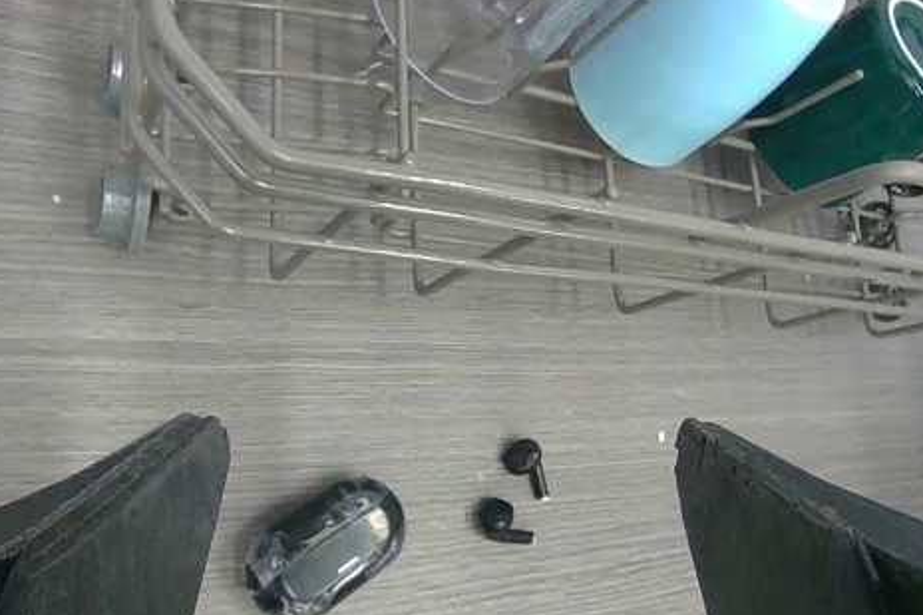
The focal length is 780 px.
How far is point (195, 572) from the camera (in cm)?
13.3
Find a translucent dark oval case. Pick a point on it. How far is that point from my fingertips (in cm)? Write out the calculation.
Where the fingertips would meet: pixel (450, 438), depth ≈ 14.9 cm
Translucent dark oval case: pixel (327, 548), depth ≈ 28.9 cm
Forward = object depth − fingertip depth = 28.9 − 14.9 = 14.0 cm
Right of the fingertips ≈ -4.9 cm
Down from the fingertips ≈ 5.8 cm
Total distance = √(forward² + right² + down²) = √(14.0² + (-4.9)² + 5.8²) = 15.9 cm
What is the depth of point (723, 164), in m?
0.474
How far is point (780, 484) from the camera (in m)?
0.106
